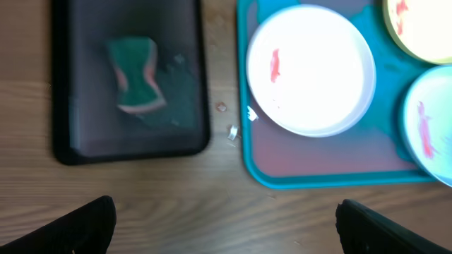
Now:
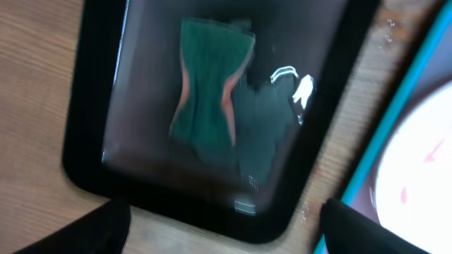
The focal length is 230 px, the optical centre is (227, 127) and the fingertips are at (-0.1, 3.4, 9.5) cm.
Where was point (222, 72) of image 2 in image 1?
[141, 62]
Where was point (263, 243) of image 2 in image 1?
[199, 151]
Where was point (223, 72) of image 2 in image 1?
[140, 62]
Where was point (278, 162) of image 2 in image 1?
[196, 108]
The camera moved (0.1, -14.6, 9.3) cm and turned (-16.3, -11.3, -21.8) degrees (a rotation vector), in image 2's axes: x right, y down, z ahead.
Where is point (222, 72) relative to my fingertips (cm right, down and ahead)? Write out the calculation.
In image 1: (141, 62)
Lens distortion: small
With the camera's turn undone = (141, 62) rotated by (16.3, 11.3, 21.8) degrees = (226, -34)
Shift in y = -34 - 72 = -106 px
Pixels from centre = -34 - 127 = -161 px
Depth = (focal length * move down - pixels from centre * move ahead) / shift = (230 * (-14.6) - (-161) * 9.3) / (-106) = (-3358 - (-1497.3)) / (-106) = -1860.7 / (-106) = 17.6 cm
Right of the camera = (x - centre x) * depth / focal length = (222 - 227) * 17.6 / 230 = -0.4 cm
Down from the camera = (y - centre y) * depth / focal length = (72 - 127) * 17.6 / 230 = -4.2 cm
Offset = (right, down, depth) - fingertips = (-0.4, -4.2, 17.6) - (-0.1, 3.4, 9.5) = (-0.3, -7.6, 8.1) cm
Is that point where the fingertips would close? no
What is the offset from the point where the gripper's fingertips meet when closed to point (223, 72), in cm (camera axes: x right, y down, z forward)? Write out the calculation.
In image 1: (140, 62)
Lens distortion: small
With the camera's turn undone = (140, 62) rotated by (16.3, 11.3, 21.8) degrees = (225, -34)
Shift in y = -34 - 72 = -106 px
Pixels from centre = -34 - 127 = -161 px
Depth = (focal length * move down - pixels from centre * move ahead) / shift = (230 * (-14.6) - (-161) * 9.3) / (-106) = (-3358 - (-1497.3)) / (-106) = -1860.7 / (-106) = 17.6 cm
Right of the camera = (x - centre x) * depth / focal length = (223 - 227) * 17.6 / 230 = -0.3 cm
Down from the camera = (y - centre y) * depth / focal length = (72 - 127) * 17.6 / 230 = -4.2 cm
Offset = (right, down, depth) - fingertips = (-0.3, -4.2, 17.6) - (-0.1, 3.4, 9.5) = (-0.2, -7.6, 8.1) cm
Is that point where the fingertips would close? no
